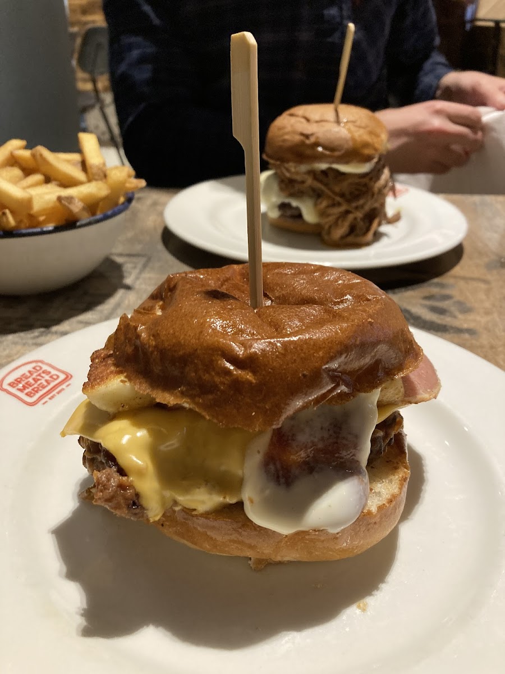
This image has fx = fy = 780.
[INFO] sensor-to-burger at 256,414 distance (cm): 23.4
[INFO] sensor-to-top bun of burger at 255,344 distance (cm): 23.5
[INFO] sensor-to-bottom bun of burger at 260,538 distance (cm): 25.1
